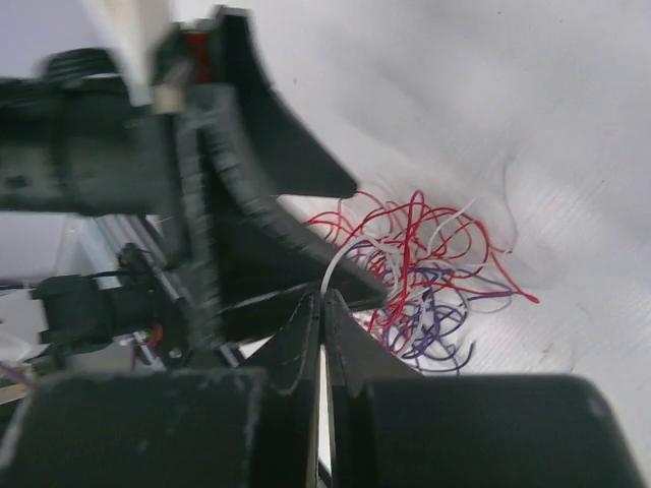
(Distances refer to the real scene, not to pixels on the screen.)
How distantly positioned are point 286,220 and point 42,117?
10.0 centimetres

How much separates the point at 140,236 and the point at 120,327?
0.452ft

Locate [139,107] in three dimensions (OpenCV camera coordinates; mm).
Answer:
(-62, -48, 132)

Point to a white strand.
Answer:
(329, 271)

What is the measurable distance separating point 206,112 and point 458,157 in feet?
0.723

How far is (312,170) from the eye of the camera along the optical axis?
0.796 feet

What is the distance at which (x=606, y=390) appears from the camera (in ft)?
0.778

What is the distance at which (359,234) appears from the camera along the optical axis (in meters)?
0.336

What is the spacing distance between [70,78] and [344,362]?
0.503 feet

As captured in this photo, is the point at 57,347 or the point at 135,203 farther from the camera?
the point at 57,347

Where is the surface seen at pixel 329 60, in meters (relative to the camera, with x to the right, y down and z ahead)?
(0.002, -0.165, 0.345)

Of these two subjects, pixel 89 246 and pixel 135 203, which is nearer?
pixel 135 203

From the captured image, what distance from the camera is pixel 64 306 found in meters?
0.427

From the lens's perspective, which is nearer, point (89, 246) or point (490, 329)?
point (490, 329)

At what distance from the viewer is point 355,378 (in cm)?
7.0

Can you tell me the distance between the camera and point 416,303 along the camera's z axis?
30.8cm

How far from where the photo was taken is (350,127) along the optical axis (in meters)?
0.335

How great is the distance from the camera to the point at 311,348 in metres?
0.091
